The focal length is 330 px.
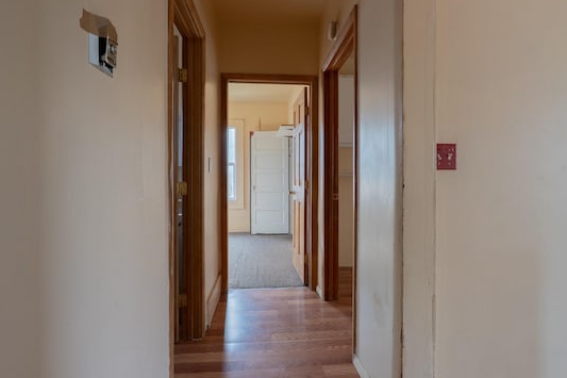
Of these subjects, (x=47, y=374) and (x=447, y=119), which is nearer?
(x=47, y=374)

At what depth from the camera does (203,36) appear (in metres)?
2.30

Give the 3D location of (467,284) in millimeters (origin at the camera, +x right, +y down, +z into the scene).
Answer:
(802, 416, 1430)

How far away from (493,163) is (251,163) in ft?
17.8

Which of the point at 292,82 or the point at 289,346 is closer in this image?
the point at 289,346

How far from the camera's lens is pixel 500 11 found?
139 cm

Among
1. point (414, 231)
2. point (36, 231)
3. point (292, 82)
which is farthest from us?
point (292, 82)

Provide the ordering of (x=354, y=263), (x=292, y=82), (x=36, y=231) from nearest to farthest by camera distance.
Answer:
1. (x=36, y=231)
2. (x=354, y=263)
3. (x=292, y=82)

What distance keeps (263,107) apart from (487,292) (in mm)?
5749

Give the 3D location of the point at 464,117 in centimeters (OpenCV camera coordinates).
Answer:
(78, -31, 140)

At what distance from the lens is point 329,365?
197cm

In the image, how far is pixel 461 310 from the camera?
1429mm

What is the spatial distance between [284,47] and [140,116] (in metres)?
2.40

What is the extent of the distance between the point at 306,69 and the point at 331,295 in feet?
7.11

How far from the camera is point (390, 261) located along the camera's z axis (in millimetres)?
1446

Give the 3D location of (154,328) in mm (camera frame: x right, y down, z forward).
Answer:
(-511, 553, 1330)

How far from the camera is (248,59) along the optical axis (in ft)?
10.5

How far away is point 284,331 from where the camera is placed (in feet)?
7.85

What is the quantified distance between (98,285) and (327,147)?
2.39 metres

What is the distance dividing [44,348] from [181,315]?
173 centimetres

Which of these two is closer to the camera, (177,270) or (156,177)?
(156,177)

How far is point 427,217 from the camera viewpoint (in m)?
1.29

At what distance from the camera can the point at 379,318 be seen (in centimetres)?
162
